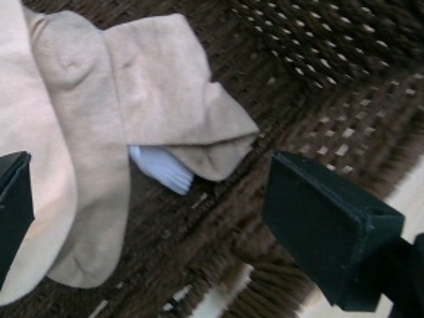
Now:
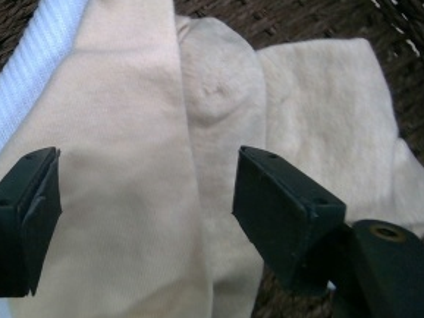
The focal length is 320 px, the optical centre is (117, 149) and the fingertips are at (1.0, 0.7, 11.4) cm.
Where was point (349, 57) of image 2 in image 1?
[169, 28]
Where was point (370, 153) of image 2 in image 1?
[187, 94]
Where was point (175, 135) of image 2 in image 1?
[39, 98]
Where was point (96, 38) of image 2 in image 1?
out of view
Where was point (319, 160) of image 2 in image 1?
[159, 104]
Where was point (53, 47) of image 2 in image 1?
out of view
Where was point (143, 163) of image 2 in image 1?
[19, 120]
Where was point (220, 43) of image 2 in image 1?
[70, 29]
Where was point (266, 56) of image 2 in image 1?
[109, 34]
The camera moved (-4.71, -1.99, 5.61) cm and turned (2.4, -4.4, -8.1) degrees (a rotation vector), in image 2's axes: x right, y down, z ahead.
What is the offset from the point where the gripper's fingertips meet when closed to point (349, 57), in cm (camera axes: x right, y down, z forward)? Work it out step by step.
Match in image 1: (169, 28)
Lens distortion: small
Corrected for the turn = (169, 28) rotated by (-2.4, 4.4, 8.1) degrees = (209, 51)
Shift in x = 209 - 349 = -140 px
Pixels from centre = 209 - 117 = 92 px
Depth = (focal length * move right - pixels from centre * move ahead) / shift = (320 * (-4.71) - 92 * 5.61) / (-140) = (-1507.2 - 516.12) / (-140) = -2023.32 / (-140) = 14.5 cm
Right of the camera ≈ 10.7 cm
Down from the camera ≈ -4.2 cm
Offset = (right, down, depth) - fingertips = (10.7, -4.2, 14.5) - (1.0, 0.7, 11.4) = (9.7, -4.9, 3.1) cm
Would closing now pinch that exact spot? no
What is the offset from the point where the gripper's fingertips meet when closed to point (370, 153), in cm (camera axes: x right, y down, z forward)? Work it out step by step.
Match in image 1: (187, 94)
Lens distortion: small
Corrected for the turn = (187, 94) rotated by (-2.4, 4.4, 8.1) degrees = (219, 119)
Shift in x = 219 - 370 = -151 px
Pixels from centre = 219 - 117 = 102 px
Depth = (focal length * move right - pixels from centre * move ahead) / shift = (320 * (-4.71) - 102 * 5.61) / (-151) = (-1507.2 - 572.22) / (-151) = -2079.42 / (-151) = 13.8 cm
Right of the camera = (x - centre x) * depth / focal length = (370 - 117) * 13.8 / 320 = 10.9 cm
Down from the camera = (y - centre y) * depth / focal length = (153 - 149) * 13.8 / 320 = 0.2 cm
Offset = (right, down, depth) - fingertips = (10.9, 0.2, 13.8) - (1.0, 0.7, 11.4) = (9.9, -0.5, 2.4) cm
Would closing now pinch that exact spot? no
